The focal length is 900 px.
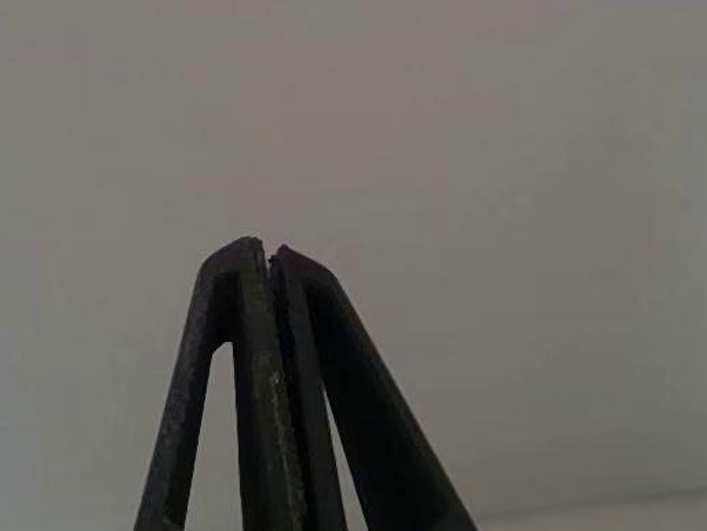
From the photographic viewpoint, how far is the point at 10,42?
1.482ft

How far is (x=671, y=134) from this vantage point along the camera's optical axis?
22.81 inches

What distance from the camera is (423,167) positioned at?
0.561 meters

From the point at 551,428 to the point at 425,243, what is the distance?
0.260 meters

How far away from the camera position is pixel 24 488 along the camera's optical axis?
74.6 cm

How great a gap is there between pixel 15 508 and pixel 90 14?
502 millimetres

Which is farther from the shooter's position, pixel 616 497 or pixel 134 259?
pixel 616 497

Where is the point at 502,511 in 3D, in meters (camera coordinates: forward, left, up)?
(0.879, -0.137, -0.234)

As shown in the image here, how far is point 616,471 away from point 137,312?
475 millimetres

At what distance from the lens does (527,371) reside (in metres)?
0.725

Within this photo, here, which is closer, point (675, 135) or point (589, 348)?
point (675, 135)

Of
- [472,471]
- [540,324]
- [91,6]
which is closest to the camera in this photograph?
[91,6]

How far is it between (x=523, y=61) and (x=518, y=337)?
240 mm

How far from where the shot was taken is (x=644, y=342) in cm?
72.0

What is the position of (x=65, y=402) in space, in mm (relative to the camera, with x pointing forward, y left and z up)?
(669, 224, -107)

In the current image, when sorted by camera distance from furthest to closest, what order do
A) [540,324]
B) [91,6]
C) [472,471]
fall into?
[472,471] > [540,324] > [91,6]

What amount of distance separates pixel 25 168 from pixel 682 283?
45.8cm

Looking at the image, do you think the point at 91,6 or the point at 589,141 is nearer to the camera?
the point at 91,6

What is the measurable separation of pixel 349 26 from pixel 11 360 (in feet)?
1.132

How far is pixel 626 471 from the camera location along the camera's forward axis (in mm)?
851

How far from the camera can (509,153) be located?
1.858ft

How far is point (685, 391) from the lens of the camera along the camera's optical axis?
2.550 ft

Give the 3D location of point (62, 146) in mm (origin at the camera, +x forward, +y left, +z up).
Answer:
(503, 168, 69)
